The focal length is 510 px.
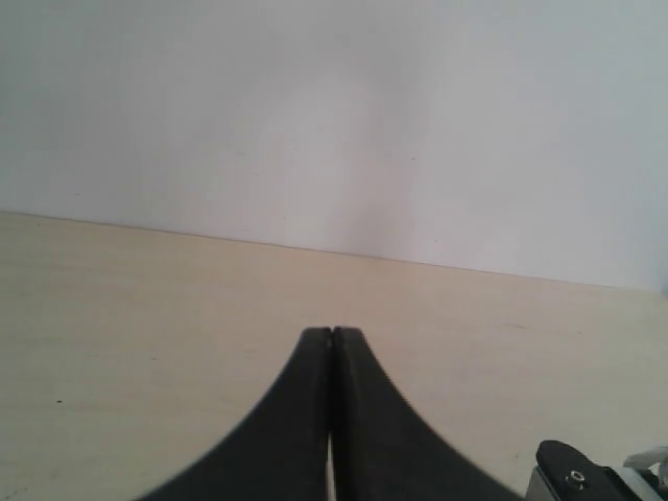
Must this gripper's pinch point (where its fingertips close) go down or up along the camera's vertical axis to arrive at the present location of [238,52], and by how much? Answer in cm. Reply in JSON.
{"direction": "up", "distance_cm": 22.6}

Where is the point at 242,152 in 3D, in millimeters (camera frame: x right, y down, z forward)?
(-111, -92, 637)

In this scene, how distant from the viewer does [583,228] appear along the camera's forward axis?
2.803ft

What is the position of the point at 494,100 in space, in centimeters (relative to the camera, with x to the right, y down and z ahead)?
(21.5, -16.8, 68.7)

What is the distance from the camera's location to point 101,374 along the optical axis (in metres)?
0.43

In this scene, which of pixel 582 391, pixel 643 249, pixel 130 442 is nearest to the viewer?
pixel 130 442

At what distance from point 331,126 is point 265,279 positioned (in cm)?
20.8

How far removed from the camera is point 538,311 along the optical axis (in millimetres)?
780

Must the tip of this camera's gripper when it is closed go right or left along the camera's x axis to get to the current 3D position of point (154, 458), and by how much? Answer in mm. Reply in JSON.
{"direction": "left", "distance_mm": 132}

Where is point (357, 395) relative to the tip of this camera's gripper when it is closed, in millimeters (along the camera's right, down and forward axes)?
(3, -4, -34)

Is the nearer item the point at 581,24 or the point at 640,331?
the point at 581,24

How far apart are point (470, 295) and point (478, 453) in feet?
1.01

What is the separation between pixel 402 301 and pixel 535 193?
11.15 inches

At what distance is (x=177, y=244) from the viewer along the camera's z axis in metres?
0.65

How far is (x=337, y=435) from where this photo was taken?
0.314 feet

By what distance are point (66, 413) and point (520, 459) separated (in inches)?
15.67

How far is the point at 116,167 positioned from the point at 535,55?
541 mm

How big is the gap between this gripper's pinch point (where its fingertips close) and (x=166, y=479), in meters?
0.31

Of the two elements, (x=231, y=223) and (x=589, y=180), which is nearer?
(x=231, y=223)

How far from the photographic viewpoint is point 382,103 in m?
0.65

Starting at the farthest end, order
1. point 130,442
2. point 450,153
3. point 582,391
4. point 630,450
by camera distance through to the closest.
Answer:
1. point 450,153
2. point 582,391
3. point 630,450
4. point 130,442

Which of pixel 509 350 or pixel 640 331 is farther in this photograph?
pixel 640 331

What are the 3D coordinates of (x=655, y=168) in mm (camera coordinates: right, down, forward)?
(515, -93, 825)

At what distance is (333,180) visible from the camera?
68.9cm

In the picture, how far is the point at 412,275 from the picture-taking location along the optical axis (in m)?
0.77

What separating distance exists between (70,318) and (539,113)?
0.63 metres

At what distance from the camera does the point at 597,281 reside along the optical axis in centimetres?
93.4
